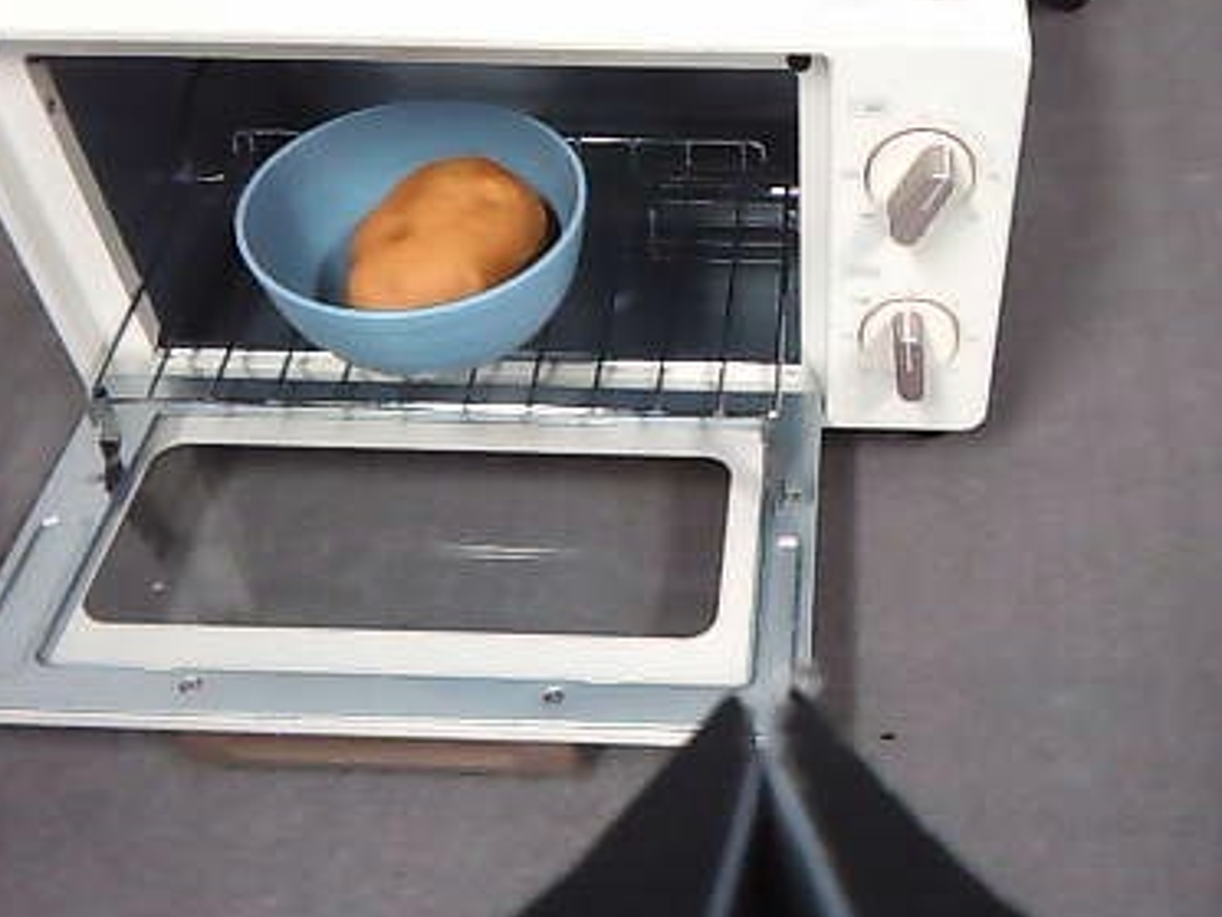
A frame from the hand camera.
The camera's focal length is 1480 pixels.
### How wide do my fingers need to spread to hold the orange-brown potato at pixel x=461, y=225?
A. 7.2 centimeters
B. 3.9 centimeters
A

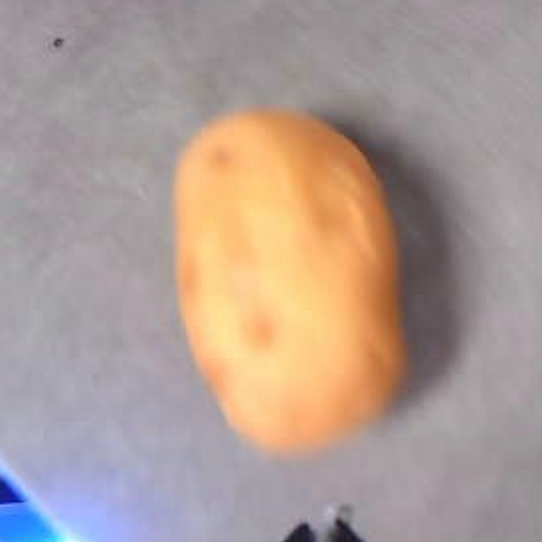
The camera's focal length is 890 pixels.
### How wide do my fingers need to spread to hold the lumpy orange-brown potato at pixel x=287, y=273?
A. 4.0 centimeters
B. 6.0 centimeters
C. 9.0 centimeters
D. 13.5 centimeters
B

